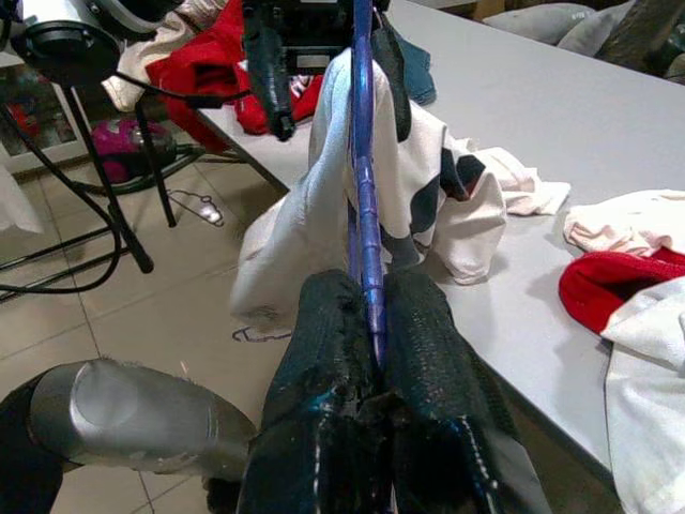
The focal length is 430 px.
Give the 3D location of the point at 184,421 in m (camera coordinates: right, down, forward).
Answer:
(-0.165, 0.174, 0.439)

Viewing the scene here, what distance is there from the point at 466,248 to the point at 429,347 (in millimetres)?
319

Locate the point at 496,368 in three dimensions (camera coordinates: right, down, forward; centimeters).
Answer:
(11.3, 8.7, 31.8)

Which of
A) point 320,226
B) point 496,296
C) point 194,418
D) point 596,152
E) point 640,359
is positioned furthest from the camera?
point 596,152

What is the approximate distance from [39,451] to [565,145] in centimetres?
68.0

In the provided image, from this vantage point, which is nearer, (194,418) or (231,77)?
(194,418)

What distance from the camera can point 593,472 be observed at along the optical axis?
0.902ft

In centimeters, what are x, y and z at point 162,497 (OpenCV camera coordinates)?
(-39.0, 52.3, 90.7)

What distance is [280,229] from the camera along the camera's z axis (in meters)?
0.18

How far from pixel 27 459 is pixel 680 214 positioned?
2.068 ft

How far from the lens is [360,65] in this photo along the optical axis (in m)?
0.13

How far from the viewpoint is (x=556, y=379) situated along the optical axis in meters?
0.31

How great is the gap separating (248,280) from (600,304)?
0.946ft

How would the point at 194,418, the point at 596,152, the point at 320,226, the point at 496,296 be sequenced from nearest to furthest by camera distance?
the point at 320,226 < the point at 496,296 < the point at 194,418 < the point at 596,152

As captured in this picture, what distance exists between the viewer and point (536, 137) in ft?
1.93

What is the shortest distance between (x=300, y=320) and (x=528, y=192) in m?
0.47

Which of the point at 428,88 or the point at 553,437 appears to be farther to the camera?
the point at 428,88

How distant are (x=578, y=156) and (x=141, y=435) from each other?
59.6 cm

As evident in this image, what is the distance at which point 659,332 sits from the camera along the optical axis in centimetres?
28.5

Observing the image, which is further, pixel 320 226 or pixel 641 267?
pixel 641 267

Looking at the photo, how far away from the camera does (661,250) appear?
1.287ft

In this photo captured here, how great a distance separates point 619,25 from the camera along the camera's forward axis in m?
1.28

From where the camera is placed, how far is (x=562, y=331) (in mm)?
345
